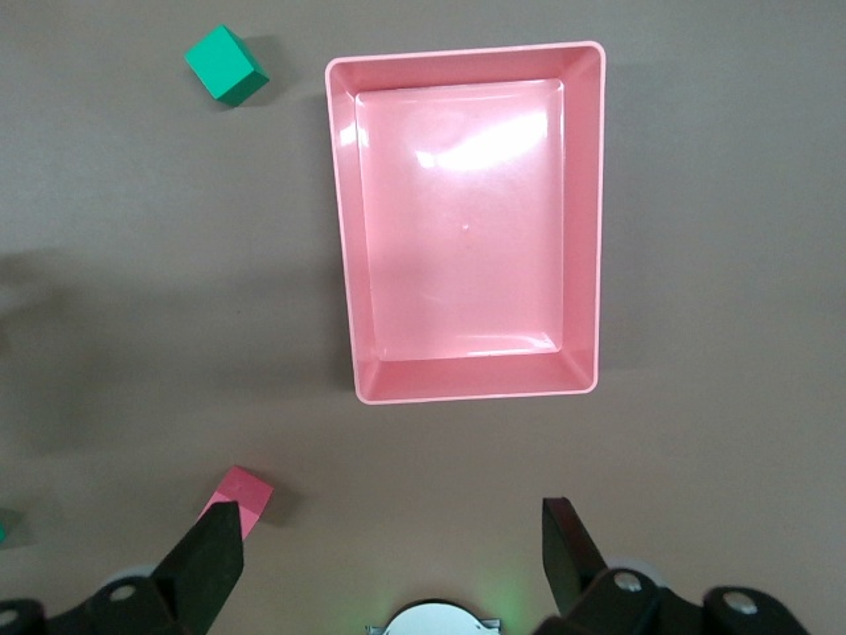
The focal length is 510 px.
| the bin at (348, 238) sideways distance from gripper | 61 millimetres left |
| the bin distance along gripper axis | 342 millimetres |
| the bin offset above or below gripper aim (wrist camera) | 98 millimetres up |
